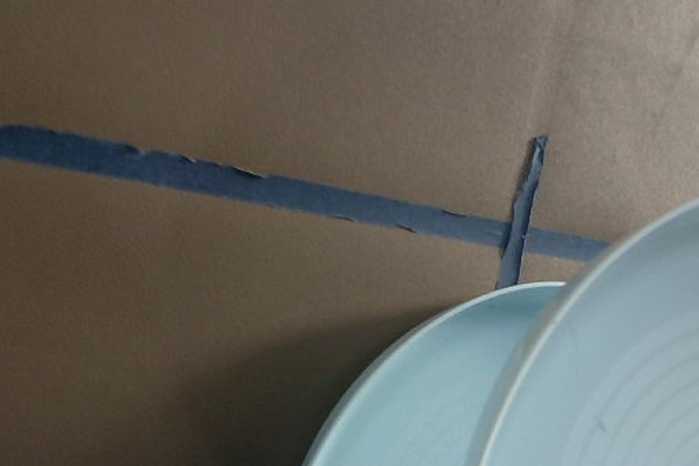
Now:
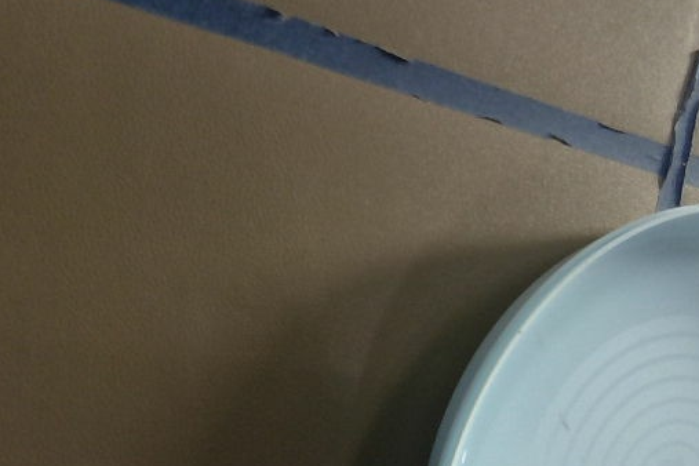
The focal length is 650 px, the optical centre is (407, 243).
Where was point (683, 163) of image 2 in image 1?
[522, 236]
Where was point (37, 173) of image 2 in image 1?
out of view
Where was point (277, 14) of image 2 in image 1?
[136, 149]
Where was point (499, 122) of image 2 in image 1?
[349, 219]
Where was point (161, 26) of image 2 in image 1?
[28, 171]
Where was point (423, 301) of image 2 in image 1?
[284, 378]
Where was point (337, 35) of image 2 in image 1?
[193, 161]
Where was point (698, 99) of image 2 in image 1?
[535, 180]
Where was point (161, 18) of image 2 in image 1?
[28, 164]
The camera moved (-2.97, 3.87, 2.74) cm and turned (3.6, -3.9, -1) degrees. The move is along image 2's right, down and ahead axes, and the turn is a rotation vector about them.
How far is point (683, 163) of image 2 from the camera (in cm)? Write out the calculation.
In image 1: (522, 236)
Lens distortion: small
With the camera's turn undone = (522, 236) rotated by (-3.6, 3.9, 1) degrees = (568, 280)
Disparity in y = 280 - 163 = 117 px
Pixels from centre = 280 - 243 = 37 px
Depth = (focal length * move down - pixels from centre * move ahead) / disparity = (650 * 3.87 - 37 * 2.74) / 117 = (2515.5 - 101.38) / 117 = 2414.12 / 117 = 20.6 cm
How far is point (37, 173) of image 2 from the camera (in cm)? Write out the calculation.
In image 1: out of view, so can't triangulate
Depth by eye ≈ 13.7 cm
